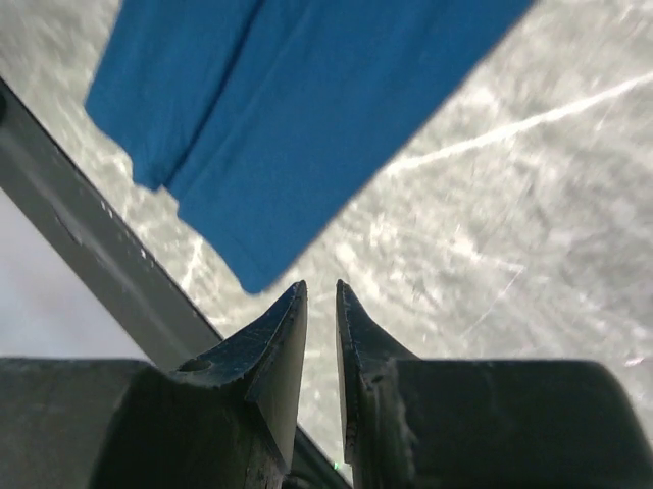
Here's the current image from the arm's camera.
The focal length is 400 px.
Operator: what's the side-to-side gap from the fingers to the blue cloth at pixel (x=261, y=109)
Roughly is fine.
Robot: left: 2 inches
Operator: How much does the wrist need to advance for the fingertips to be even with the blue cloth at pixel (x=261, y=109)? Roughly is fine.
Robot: ~7 inches
